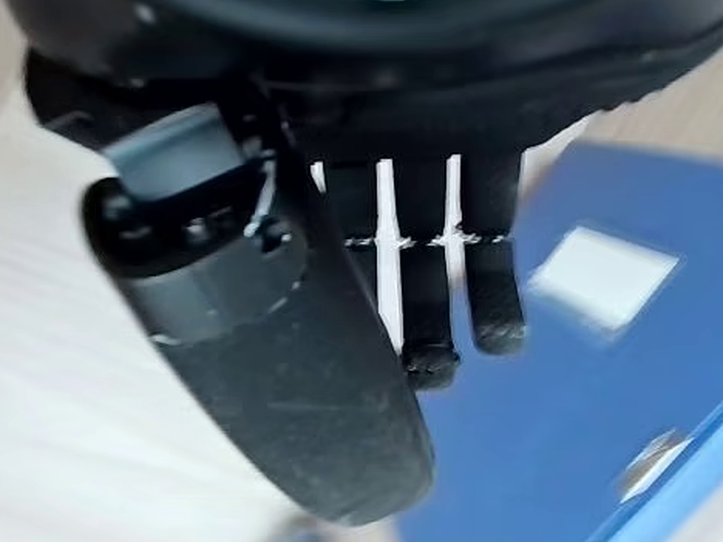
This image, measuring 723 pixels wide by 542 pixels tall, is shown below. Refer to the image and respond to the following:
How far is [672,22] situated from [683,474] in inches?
9.73

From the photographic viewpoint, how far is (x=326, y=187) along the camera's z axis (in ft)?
0.420

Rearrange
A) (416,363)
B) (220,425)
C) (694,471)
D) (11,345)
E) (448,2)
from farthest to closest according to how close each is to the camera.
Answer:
(11,345) → (694,471) → (416,363) → (220,425) → (448,2)

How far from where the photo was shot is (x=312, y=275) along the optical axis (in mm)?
62

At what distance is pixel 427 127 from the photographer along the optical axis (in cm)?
7.0

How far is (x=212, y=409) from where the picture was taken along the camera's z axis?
0.223 feet

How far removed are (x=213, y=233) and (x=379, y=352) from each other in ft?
0.108

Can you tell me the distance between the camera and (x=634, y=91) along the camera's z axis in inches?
2.52

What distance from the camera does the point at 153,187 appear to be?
0.187 ft

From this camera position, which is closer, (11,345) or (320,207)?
(320,207)

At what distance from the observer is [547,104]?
0.212 feet

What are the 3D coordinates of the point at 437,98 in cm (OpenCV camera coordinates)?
(1.0, -2.3, 6.2)

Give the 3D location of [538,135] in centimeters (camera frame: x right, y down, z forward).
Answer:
(2.8, -2.1, 7.4)

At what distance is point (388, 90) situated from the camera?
0.196 feet

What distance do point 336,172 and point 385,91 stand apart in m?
0.066

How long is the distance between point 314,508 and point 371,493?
11mm

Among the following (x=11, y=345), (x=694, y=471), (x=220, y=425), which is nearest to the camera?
(x=220, y=425)

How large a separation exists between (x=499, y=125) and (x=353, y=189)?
0.211ft

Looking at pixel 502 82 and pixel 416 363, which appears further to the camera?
pixel 416 363

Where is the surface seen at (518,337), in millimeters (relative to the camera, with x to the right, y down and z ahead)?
(44, 19, 130)

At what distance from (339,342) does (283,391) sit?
0.43 inches

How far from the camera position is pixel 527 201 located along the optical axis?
404 mm

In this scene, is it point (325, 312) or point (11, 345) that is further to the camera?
point (11, 345)
